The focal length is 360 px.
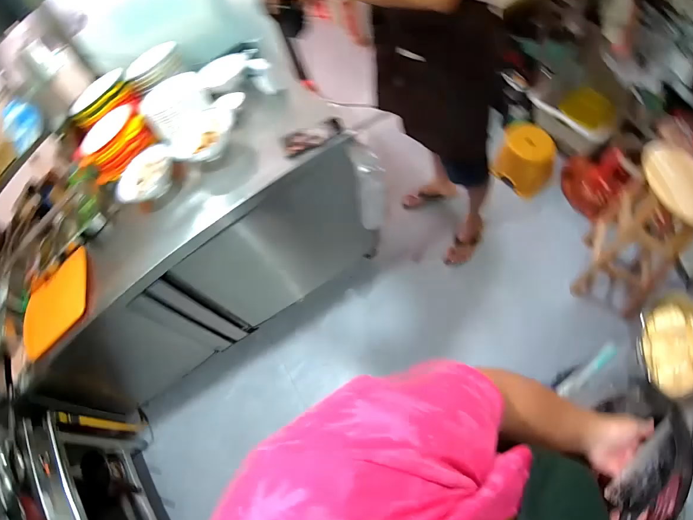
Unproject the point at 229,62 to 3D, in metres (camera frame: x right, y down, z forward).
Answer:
(-0.376, -0.636, 0.999)

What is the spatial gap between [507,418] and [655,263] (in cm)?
121.9

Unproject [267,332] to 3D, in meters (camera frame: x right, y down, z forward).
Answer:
(-0.341, 0.309, 1.510)

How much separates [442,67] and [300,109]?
455 millimetres

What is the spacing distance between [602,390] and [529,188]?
109.5 cm

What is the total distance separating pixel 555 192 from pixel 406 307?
0.894m

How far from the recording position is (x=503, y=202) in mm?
1495

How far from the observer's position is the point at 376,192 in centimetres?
113.7

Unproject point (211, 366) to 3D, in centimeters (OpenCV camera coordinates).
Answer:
(-59.3, 45.9, 146.1)

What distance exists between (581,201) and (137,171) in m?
1.728

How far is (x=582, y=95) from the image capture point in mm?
1587

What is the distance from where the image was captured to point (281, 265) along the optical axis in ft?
5.036

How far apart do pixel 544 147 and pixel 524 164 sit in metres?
0.123

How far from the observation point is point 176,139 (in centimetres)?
94.3

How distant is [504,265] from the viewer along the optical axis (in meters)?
1.427

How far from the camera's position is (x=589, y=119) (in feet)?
5.434

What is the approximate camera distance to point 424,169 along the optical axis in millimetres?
1595

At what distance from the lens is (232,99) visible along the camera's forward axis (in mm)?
954
